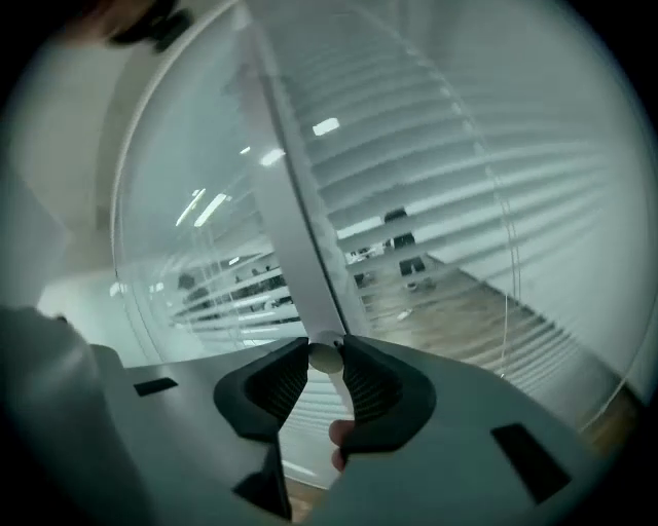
**Range to the small white knob near 324,358 in mm? A rough figure will do. Spell it out.**
one hundred two millimetres

**Is the spot at pixel 244,176 farther from the camera than the spot at pixel 241,316, or is it the other way around?**
the spot at pixel 241,316

**Going by depth from the camera, is the spot at pixel 395,201 the nearer one relative to the spot at pixel 255,309? Reply YES or NO.**
YES

**Find the distance between the spot at pixel 273,279 and the camera. Use mm. A rough figure will do. Spell it out.**
one hundred seventy-one millimetres

**How much distance separates the camera from the spot at pixel 185,212 in mm? A rough figure will do. Spell it out.**
one hundred ninety-nine millimetres

**Could you estimate how far the spot at pixel 250,196 is from the camera in mm? A rough figure will do. Spell it out.**
one hundred fifty-seven millimetres

**Distance, the small white knob near 324,358 to the spot at pixel 185,212 in mm? A rough figure will do. Spell it out.**
two hundred ninety-six millimetres

